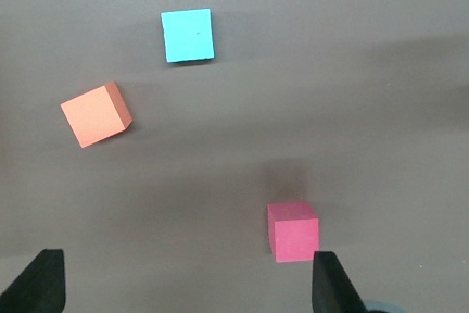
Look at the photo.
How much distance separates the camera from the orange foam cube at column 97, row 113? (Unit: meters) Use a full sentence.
The camera is separated from the orange foam cube at column 97, row 113 by 0.511 m.
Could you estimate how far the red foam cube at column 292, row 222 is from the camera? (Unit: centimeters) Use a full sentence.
From the viewpoint of this photo, the red foam cube at column 292, row 222 is 54.6 cm away.
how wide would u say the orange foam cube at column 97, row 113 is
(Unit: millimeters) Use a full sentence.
To grasp the orange foam cube at column 97, row 113, the gripper must open about 70 mm.
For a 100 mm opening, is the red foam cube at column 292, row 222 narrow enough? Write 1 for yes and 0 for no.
1
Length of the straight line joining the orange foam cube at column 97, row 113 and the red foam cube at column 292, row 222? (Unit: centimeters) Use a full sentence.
A straight line from the orange foam cube at column 97, row 113 to the red foam cube at column 292, row 222 would be 28.4 cm long.
